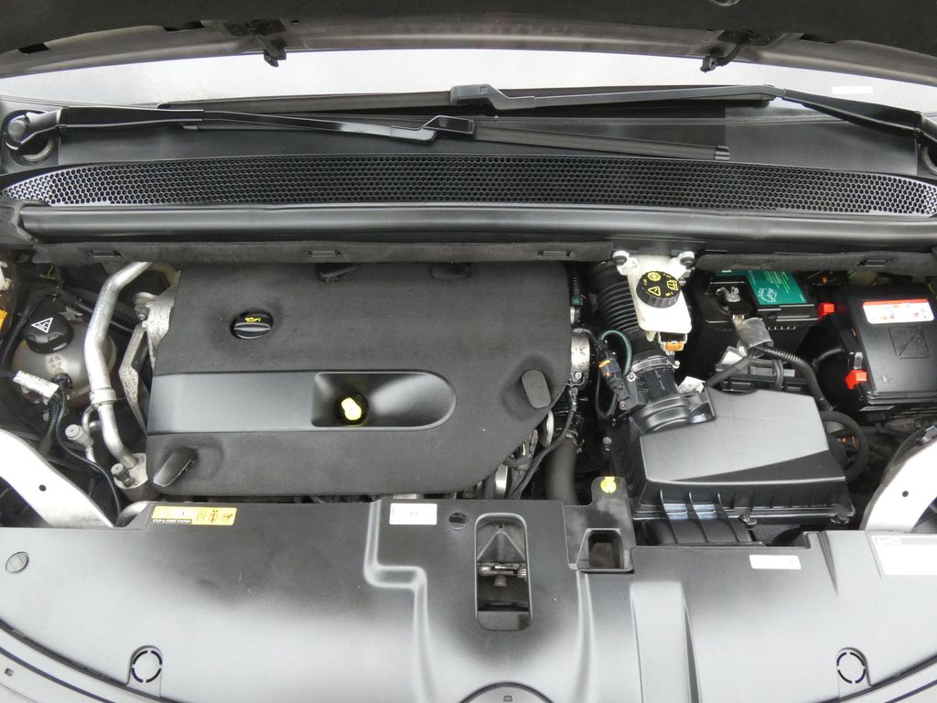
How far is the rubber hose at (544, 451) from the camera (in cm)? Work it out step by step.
Endpoints: (577, 389), (514, 499)
True span ≈ 17.1 cm
Apparent span = √((577 - 514)² + (499 - 389)²) = 127 px
Focal length ≈ 680 px
Depth = focal length · true span / apparent span = 680 · 17.1 / 127 = 91.6 cm
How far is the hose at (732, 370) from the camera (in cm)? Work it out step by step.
Endpoints: (706, 386), (753, 355)
True span ≈ 8.1 cm
Apparent span = √((753 - 706)² + (386 - 355)²) = 56 px
Depth = focal length · true span / apparent span = 680 · 8.1 / 56 = 98.4 cm
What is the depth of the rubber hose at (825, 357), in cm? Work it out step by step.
Endpoints: (811, 366), (841, 346)
True span ≈ 5.4 cm
Apparent span = √((841 - 811)² + (366 - 346)²) = 36 px
Depth = focal length · true span / apparent span = 680 · 5.4 / 36 = 102.0 cm
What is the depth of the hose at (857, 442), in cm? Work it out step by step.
Endpoints: (826, 410), (854, 480)
True span ≈ 10.4 cm
Apparent span = √((854 - 826)² + (480 - 410)²) = 75 px
Depth = focal length · true span / apparent span = 680 · 10.4 / 75 = 94.3 cm
